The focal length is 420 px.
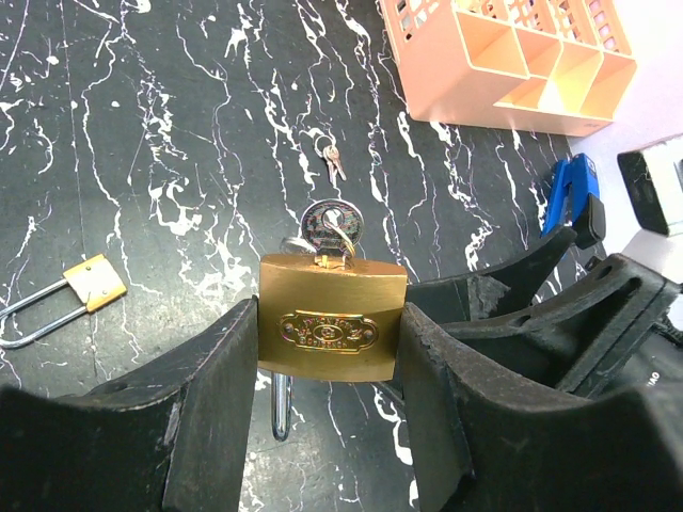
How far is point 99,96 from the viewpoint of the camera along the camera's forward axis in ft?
0.993

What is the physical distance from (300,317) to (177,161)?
0.231 metres

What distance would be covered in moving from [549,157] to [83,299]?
0.547 meters

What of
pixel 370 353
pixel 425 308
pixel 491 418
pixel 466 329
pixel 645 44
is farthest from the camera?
pixel 645 44

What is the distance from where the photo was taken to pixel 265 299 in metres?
0.136

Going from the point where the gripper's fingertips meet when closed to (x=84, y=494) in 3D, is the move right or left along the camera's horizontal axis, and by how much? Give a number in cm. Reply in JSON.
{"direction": "left", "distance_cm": 2.9}

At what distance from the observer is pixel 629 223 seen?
0.555 metres

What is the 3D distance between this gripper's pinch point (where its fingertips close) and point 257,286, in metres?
0.179

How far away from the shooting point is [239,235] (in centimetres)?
32.4

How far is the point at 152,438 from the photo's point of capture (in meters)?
0.061

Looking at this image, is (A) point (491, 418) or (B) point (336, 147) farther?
(B) point (336, 147)

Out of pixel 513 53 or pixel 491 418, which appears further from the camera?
pixel 513 53

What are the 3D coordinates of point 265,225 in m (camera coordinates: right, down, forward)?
(-0.055, -0.027, 0.336)

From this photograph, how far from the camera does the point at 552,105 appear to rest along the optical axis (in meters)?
0.535

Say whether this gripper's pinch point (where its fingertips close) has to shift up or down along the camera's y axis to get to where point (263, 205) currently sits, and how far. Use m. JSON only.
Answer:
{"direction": "up", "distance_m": 0.062}

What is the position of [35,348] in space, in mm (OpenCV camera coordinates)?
(-178, 54, 247)

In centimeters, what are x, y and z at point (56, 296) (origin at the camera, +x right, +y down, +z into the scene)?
(-17.3, 2.3, 25.9)

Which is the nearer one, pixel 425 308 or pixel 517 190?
pixel 425 308

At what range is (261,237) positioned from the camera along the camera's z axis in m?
0.332

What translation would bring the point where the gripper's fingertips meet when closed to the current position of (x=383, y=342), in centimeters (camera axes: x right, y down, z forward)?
(1.8, 0.9, -1.2)

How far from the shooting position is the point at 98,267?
26.3 centimetres

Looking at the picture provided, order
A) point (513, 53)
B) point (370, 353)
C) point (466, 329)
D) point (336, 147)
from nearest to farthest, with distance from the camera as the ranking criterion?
point (370, 353) → point (466, 329) → point (336, 147) → point (513, 53)

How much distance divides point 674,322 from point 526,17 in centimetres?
43.7

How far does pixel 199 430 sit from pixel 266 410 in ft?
0.755

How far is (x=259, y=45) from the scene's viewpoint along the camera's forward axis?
0.381 metres

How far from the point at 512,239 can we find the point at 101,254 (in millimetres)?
405

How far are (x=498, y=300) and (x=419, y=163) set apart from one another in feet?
0.707
